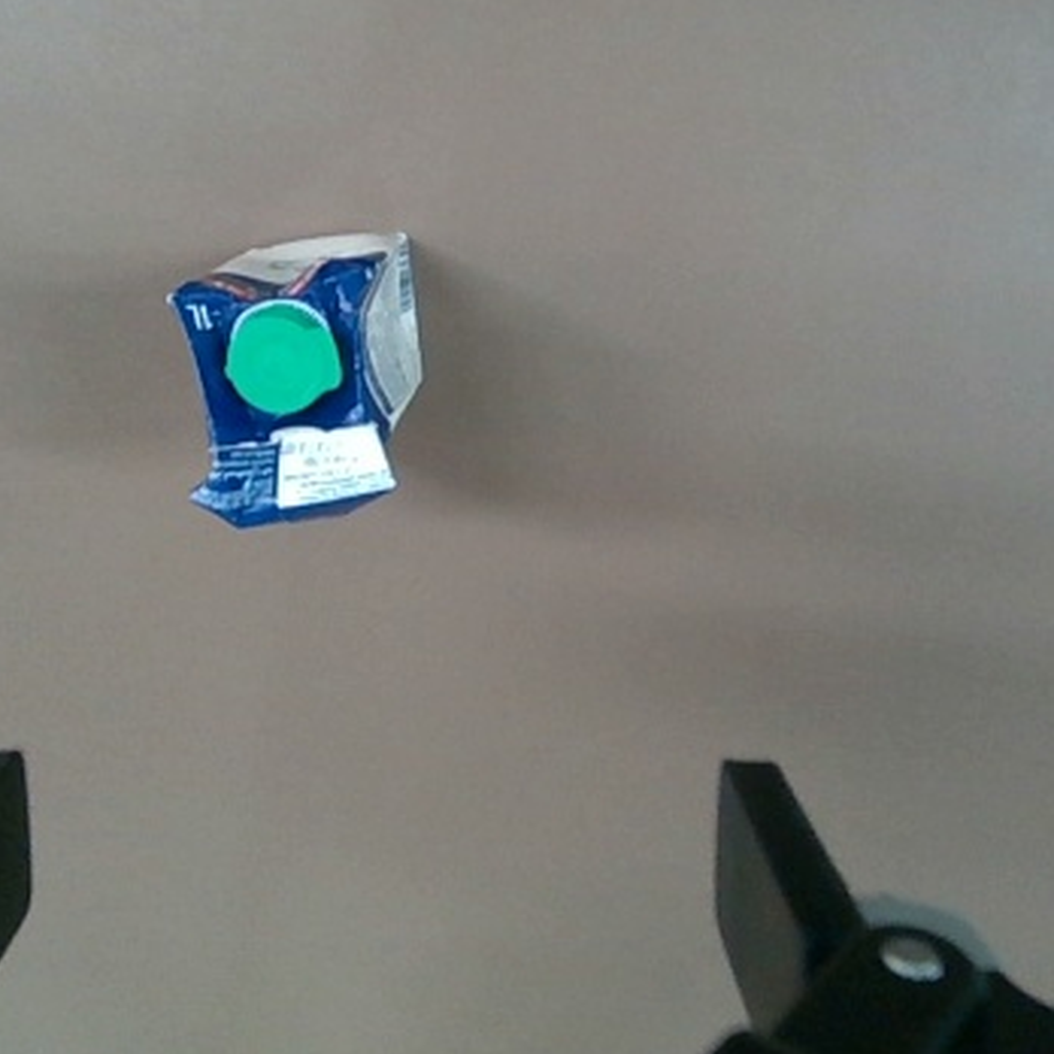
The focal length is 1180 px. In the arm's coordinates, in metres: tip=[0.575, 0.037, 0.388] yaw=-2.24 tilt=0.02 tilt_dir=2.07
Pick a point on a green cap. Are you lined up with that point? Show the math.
Green cap: at (283, 355)
Where the gripper would land: (438, 376)
Error right in the picture ~ -0.041 m
Error up in the picture ~ 0.036 m
Picture right, in the arm's axes = (cos(yaw), sin(yaw)) = (cos(-2.24), sin(-2.24)) = (-0.620, -0.784)
Picture up, in the arm's axes = (-sin(yaw), cos(yaw)) = (0.784, -0.620)
Move = error right * picture right + error up * picture up = -0.041 * (-0.620, -0.784) + 0.036 * (0.784, -0.620) = (0.054, 0.010) m
Target = tip + move = (0.575, 0.037) + (0.054, 0.010) = (0.629, 0.047) m
Length of the move = sqrt(0.054**2 + 0.010**2) = 0.055 m
Lined up (within 0.02 m)? 0.055 >= 0.02, so no
